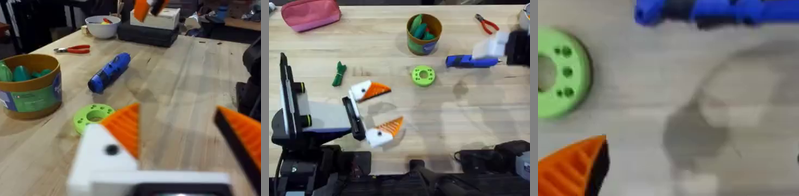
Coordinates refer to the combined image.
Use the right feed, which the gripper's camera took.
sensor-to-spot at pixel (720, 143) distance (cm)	37
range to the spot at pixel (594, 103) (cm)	39
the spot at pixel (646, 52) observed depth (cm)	39
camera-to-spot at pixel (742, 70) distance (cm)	37
